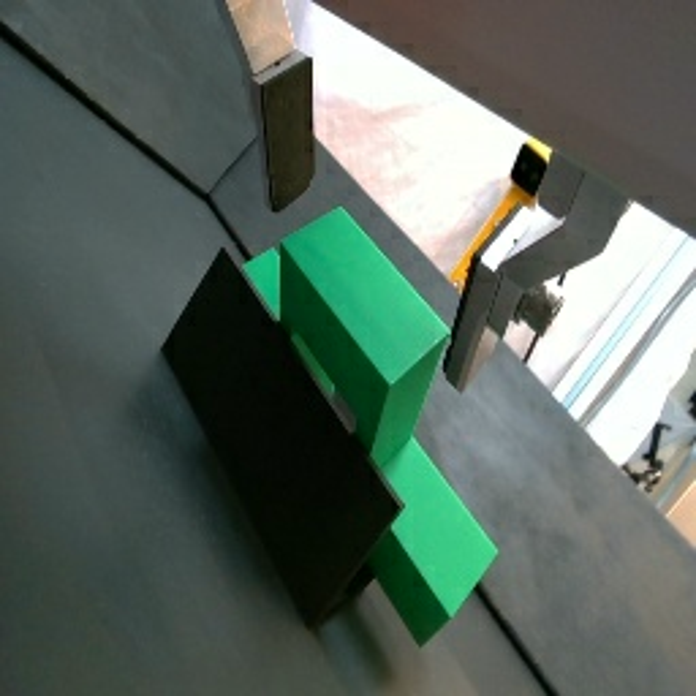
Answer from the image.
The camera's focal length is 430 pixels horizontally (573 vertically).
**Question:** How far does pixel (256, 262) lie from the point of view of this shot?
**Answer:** 9.1 inches

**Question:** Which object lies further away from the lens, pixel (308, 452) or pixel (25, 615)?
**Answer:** Pixel (308, 452)

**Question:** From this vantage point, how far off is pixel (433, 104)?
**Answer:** 23.6 inches

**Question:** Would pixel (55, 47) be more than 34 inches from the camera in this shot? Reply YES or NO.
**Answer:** NO

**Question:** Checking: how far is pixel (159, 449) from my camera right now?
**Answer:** 6.1 inches

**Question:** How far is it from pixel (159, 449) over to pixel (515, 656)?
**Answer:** 11.7 inches

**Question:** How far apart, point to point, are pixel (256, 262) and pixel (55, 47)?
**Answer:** 10.7 inches

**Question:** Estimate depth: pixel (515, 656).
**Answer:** 12.6 inches

